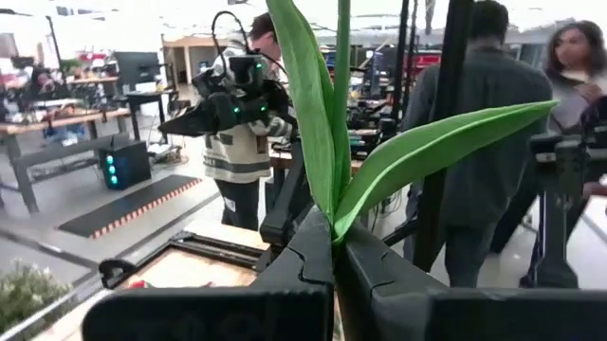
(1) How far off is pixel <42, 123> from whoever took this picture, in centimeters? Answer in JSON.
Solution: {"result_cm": 288.3}
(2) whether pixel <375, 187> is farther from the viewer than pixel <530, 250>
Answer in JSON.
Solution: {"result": false}
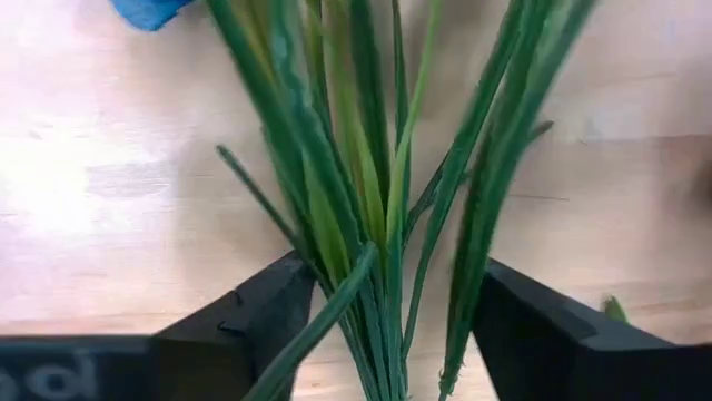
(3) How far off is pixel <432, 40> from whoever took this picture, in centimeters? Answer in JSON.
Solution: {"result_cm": 8.3}
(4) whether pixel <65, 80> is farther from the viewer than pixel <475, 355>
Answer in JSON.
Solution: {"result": false}
